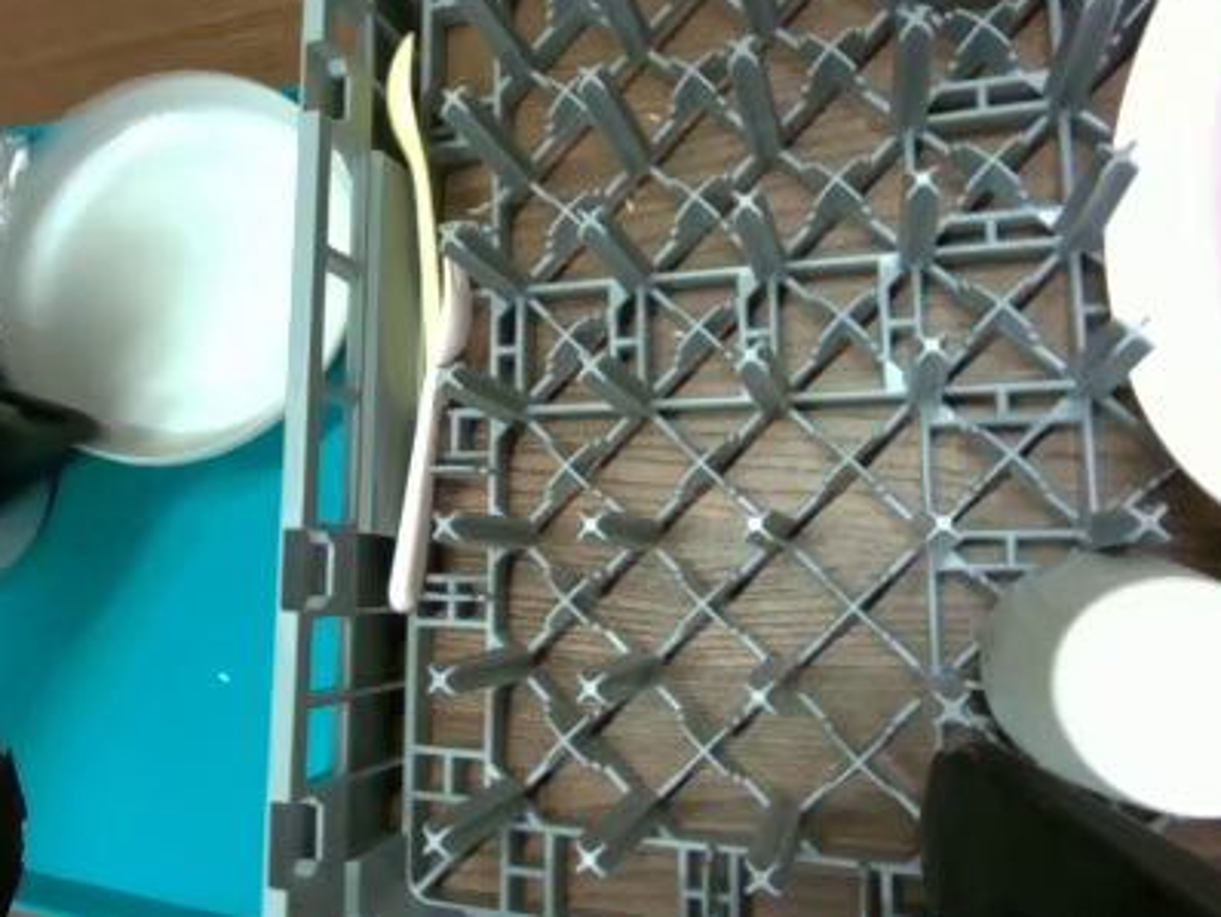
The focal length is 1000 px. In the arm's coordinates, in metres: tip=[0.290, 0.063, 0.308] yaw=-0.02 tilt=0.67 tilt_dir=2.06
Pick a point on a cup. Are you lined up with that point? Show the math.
Cup: at (1158, 691)
Going straight down, the gripper lands at: (763, 632)
Error right in the image ≈ 0.102 m
Error up in the image ≈ -0.007 m
Image right, in the arm's axes = (cos(yaw), sin(yaw)) = (cos(-0.02), sin(-0.02)) = (1.000, -0.020)
Image up, in the arm's axes = (-sin(yaw), cos(yaw)) = (0.020, 1.000)
Move = error right × image right + error up × image up = 0.102 × (1.000, -0.020) + (-0.007) × (0.020, 1.000) = (0.102, -0.009) m
New position = tip + move = (0.290, 0.063) + (0.102, -0.009) = (0.392, 0.054) m
Distance to move = √(0.102² + (-0.009)²) = 0.102 m
Lined up (within 0.02 m)? 0.102 ≥ 0.02, so no
